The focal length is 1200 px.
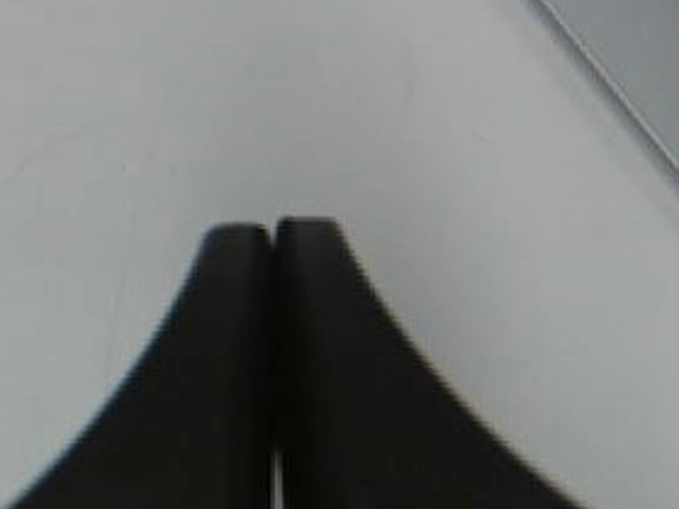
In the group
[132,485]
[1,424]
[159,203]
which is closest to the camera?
[132,485]

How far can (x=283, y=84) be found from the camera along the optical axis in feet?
1.183

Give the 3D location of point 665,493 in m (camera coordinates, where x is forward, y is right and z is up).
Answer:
(0.325, 0.083, -0.060)

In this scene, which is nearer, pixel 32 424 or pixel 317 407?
pixel 317 407

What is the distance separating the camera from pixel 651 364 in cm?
33.7

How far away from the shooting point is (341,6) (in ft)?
1.222

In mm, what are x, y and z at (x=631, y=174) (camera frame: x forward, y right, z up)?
(358, 85, 24)

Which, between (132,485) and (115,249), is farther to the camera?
(115,249)

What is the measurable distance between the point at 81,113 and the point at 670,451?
187 millimetres

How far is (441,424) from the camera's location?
84 millimetres

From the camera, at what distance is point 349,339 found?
0.096 m

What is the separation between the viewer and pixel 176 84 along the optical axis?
35.8cm

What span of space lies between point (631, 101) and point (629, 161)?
0.060 feet

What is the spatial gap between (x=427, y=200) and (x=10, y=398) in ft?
0.417

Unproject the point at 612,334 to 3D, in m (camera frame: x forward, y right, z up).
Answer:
(0.340, 0.074, -0.021)

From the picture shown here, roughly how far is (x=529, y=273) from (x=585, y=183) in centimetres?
3.4

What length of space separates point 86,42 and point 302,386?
282 millimetres

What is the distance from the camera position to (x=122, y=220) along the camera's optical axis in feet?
1.117

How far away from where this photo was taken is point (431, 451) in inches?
3.16

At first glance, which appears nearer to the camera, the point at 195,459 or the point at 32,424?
the point at 195,459

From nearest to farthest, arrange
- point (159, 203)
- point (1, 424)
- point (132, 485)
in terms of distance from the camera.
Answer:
1. point (132, 485)
2. point (1, 424)
3. point (159, 203)

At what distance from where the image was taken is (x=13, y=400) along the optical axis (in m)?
0.319

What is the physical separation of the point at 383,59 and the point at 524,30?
4.6cm
